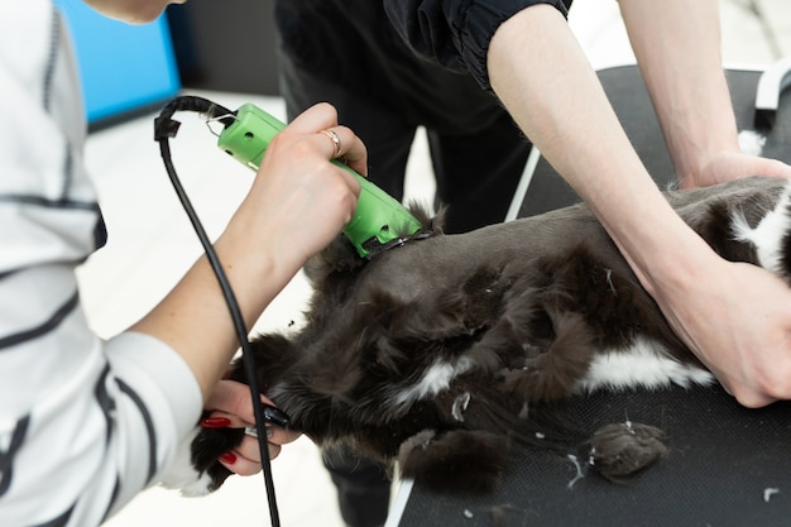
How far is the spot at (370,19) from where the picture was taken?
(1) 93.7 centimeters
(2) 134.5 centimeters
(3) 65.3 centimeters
(2) 134.5 centimeters
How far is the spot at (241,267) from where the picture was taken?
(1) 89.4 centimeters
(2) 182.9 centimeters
(1) 89.4 centimeters
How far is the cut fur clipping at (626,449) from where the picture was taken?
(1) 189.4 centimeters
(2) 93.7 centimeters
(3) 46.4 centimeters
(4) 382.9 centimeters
(2) 93.7 centimeters
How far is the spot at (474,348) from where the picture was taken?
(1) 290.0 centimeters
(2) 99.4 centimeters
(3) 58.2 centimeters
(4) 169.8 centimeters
(2) 99.4 centimeters
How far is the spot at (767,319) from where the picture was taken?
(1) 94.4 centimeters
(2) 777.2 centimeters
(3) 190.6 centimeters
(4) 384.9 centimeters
(1) 94.4 centimeters
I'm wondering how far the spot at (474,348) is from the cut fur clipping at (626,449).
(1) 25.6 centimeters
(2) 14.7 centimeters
(2) 14.7 centimeters
